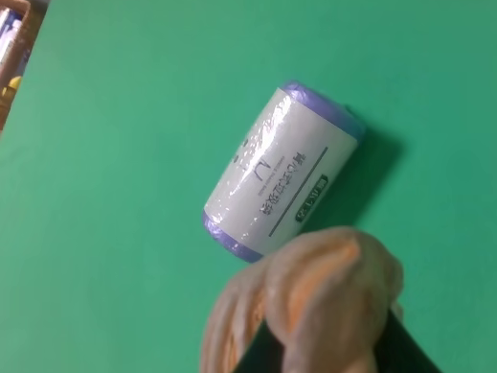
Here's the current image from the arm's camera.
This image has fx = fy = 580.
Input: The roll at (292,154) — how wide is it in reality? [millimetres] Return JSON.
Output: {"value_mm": 64}
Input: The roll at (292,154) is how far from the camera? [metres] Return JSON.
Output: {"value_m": 0.361}
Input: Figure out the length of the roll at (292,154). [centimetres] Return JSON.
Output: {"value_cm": 11.3}
